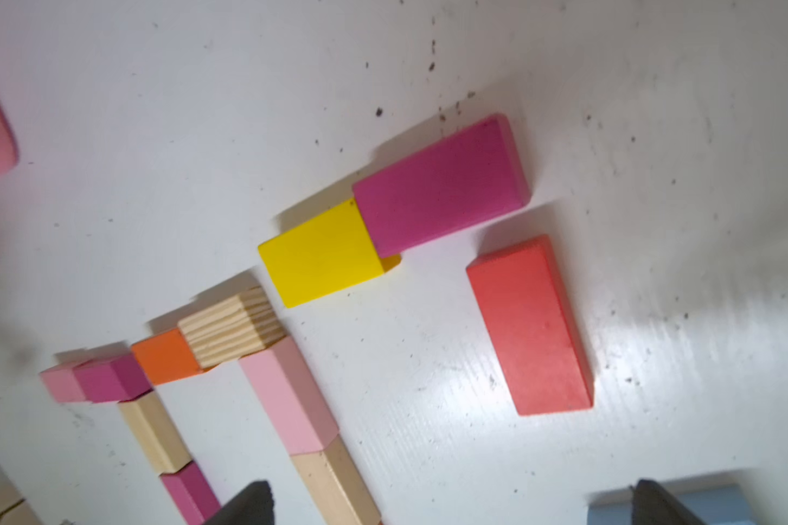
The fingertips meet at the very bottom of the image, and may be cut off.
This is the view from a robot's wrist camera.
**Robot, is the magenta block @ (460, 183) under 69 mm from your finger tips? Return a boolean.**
false

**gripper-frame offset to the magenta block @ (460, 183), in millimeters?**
right by 3 mm, up by 65 mm and forward by 64 mm

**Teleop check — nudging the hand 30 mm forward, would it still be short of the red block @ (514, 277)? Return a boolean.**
true

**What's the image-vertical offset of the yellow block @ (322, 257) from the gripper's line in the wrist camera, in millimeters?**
up by 34 mm

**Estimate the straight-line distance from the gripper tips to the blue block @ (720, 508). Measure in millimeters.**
108 mm

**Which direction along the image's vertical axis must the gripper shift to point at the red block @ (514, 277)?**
up

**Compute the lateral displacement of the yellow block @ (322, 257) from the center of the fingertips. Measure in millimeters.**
left by 53 mm

